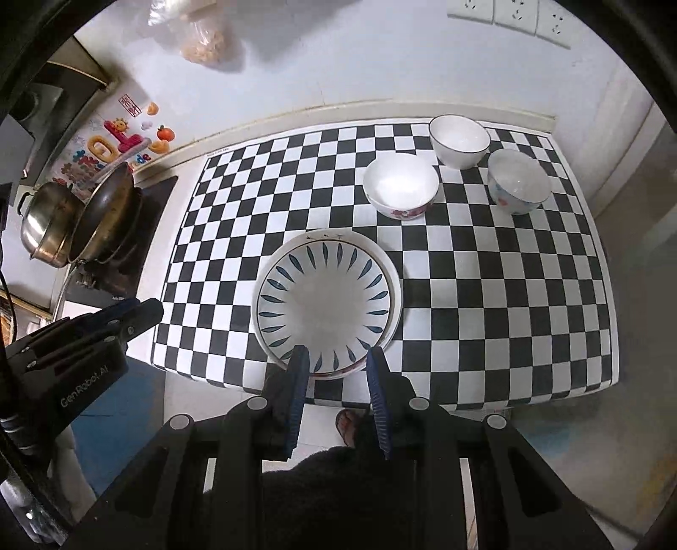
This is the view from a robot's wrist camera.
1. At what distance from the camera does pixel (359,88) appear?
Roughly 454 mm.
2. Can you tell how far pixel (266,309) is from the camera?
Roughly 365 mm.
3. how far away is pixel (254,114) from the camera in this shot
Roughly 528 mm.
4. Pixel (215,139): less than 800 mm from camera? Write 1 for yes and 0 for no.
1
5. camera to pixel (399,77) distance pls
Roughly 411 mm.
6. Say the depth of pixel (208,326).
Roughly 423 mm.
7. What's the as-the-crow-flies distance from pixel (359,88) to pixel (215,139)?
Roughly 403 mm.
